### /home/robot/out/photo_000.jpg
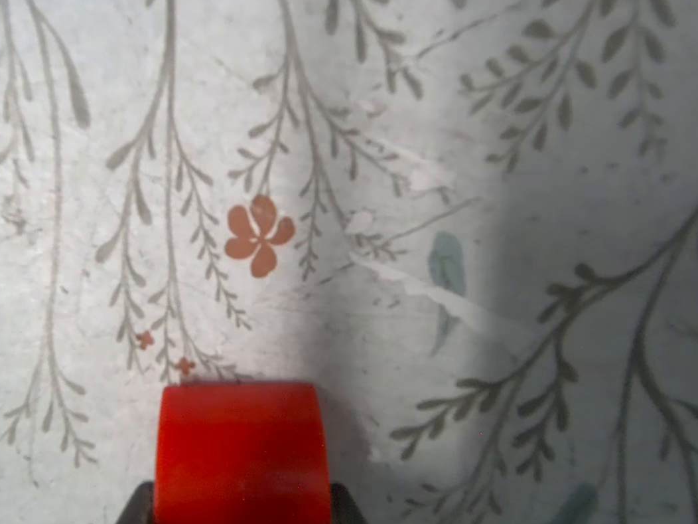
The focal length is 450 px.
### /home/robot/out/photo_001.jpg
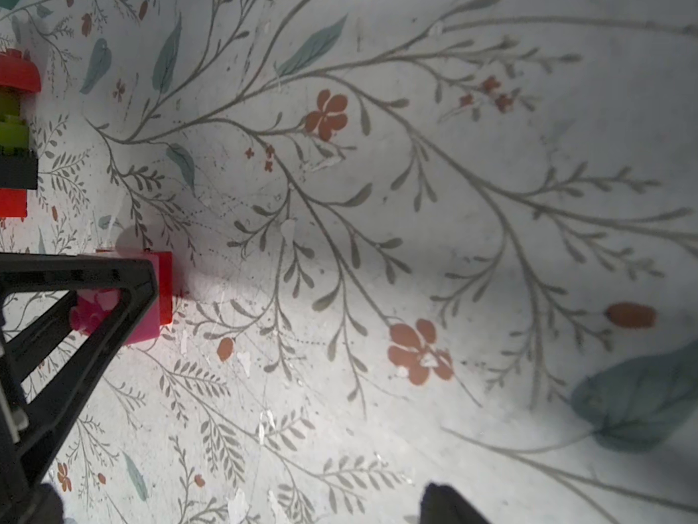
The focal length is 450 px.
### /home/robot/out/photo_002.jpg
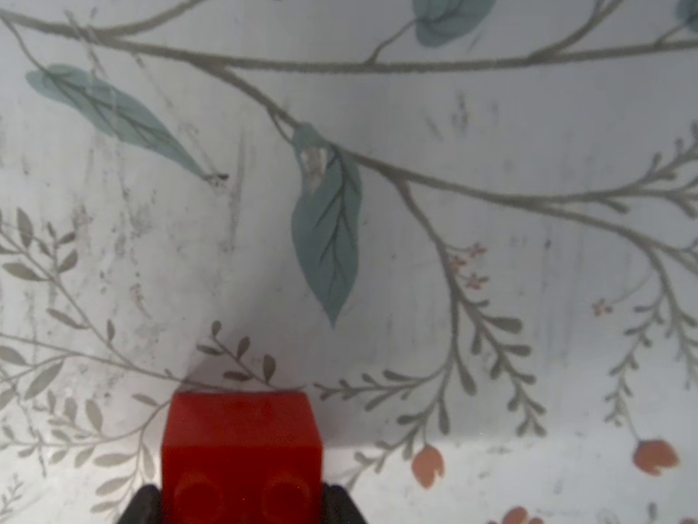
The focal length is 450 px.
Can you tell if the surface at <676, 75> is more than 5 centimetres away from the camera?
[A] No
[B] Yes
B

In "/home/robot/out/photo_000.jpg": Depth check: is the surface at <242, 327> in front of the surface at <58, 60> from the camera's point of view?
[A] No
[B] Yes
A

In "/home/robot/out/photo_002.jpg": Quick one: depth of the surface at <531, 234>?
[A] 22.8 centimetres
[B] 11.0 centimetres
B

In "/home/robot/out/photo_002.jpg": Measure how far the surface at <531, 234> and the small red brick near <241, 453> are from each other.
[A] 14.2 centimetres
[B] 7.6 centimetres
B

